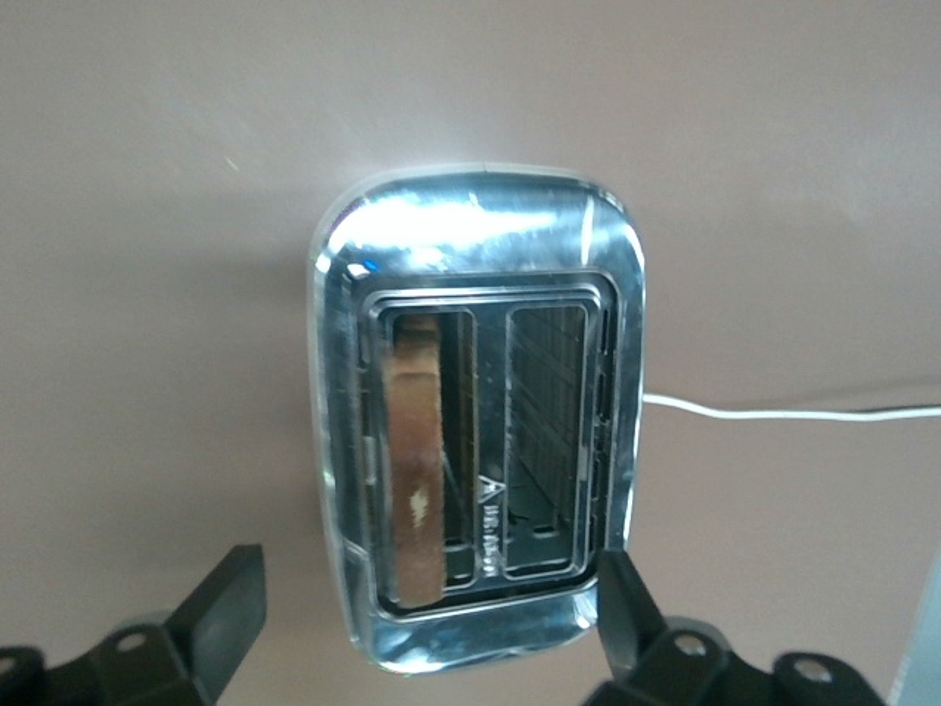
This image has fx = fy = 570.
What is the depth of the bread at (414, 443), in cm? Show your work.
True size ≈ 12.1 cm
Edges: (409, 321), (421, 605)
Apparent size = √((421 − 409)² + (605 − 321)²) = 284 px
Distance from the camera = focal length × true size ÷ apparent size = 570 × 12.1 ÷ 284 = 24.3 cm
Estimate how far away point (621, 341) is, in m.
0.266
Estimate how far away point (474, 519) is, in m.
0.276
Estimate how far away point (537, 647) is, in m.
0.302
